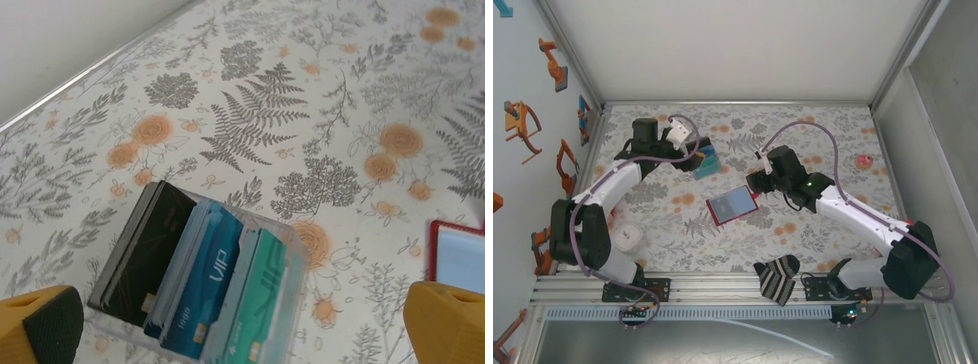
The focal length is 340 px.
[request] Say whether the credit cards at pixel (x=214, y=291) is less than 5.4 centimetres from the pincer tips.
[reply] No.
